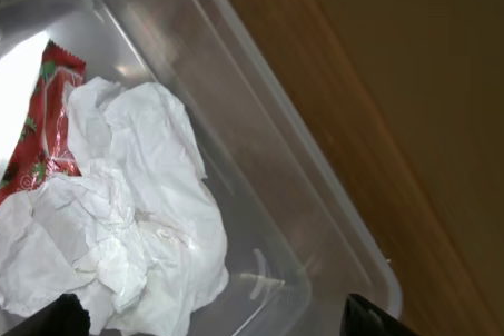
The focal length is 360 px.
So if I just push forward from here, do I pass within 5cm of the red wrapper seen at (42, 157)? Nope.
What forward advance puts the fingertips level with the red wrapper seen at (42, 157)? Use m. ~0.127m.
